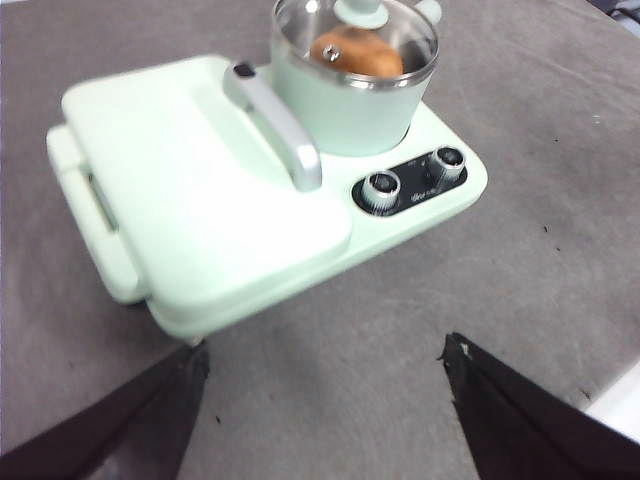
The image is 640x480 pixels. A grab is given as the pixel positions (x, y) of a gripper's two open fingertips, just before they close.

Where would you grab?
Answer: [[249, 153], [315, 134]]

